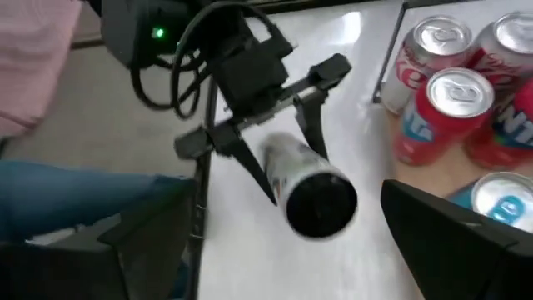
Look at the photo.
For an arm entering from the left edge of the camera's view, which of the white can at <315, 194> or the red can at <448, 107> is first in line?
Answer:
The white can
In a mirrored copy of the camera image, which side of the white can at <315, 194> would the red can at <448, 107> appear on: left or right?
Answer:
Left
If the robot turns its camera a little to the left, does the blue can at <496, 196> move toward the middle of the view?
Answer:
No
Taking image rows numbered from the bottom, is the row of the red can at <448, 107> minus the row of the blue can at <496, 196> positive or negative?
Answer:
Positive
